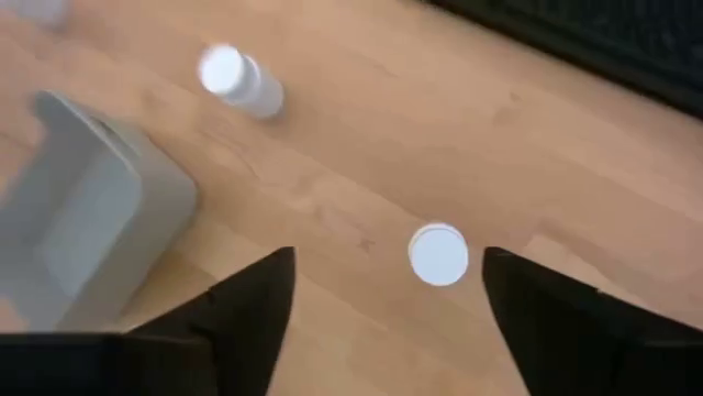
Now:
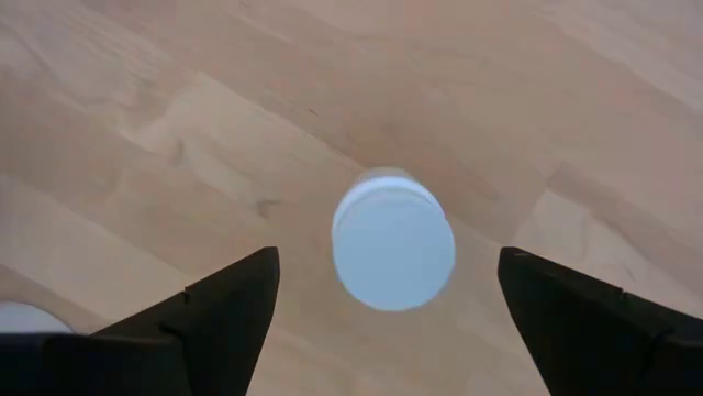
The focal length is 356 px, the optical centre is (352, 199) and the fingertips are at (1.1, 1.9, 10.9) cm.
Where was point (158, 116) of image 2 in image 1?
[307, 194]
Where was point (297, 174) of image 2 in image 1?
[385, 225]
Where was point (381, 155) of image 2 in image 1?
[435, 214]
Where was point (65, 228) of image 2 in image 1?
[251, 255]
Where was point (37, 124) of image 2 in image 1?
[242, 198]
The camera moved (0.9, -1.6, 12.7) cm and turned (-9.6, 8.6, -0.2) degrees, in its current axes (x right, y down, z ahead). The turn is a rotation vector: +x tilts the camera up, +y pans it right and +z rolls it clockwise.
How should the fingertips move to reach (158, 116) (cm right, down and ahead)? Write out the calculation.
Same point in image 1: (307, 194)
Lens distortion: small
Corrected for the turn = (307, 194) rotated by (9.6, -8.6, 0.2) degrees = (250, 132)
Disparity in x = 250 - 158 = 92 px
Pixels from centre = 250 - 352 = -102 px
Depth = (focal length * move right - pixels from centre * move ahead) / disparity = (356 * 0.9 - (-102) * 12.7) / 92 = (320.4 - (-1295.4)) / 92 = 1615.8 / 92 = 17.6 cm
Right of the camera = (x - centre x) * depth / focal length = (158 - 352) * 17.6 / 356 = -9.6 cm
Down from the camera = (y - centre y) * depth / focal length = (116 - 199) * 17.6 / 356 = -4.1 cm
From the fingertips = (right, down, depth) - fingertips = (-9.6, -4.1, 17.6) - (1.1, 1.9, 10.9) = (-10.7, -6.0, 6.7) cm
If I closed now, would that point be between the fingertips? no
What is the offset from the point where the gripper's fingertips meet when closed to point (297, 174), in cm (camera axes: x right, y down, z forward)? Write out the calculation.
Same point in image 1: (385, 225)
Lens distortion: small
Corrected for the turn = (385, 225) rotated by (9.6, -8.6, 0.2) degrees = (331, 165)
Disparity in x = 331 - 297 = 34 px
Pixels from centre = 331 - 352 = -21 px
Depth = (focal length * move right - pixels from centre * move ahead) / disparity = (356 * 0.9 - (-21) * 12.7) / 34 = (320.4 - (-266.7)) / 34 = 587.1 / 34 = 17.3 cm
Right of the camera = (x - centre x) * depth / focal length = (297 - 352) * 17.3 / 356 = -2.7 cm
Down from the camera = (y - centre y) * depth / focal length = (174 - 199) * 17.3 / 356 = -1.2 cm
From the fingertips = (right, down, depth) - fingertips = (-2.7, -1.2, 17.3) - (1.1, 1.9, 10.9) = (-3.8, -3.1, 6.4) cm
If I closed now, would that point be between the fingertips? no
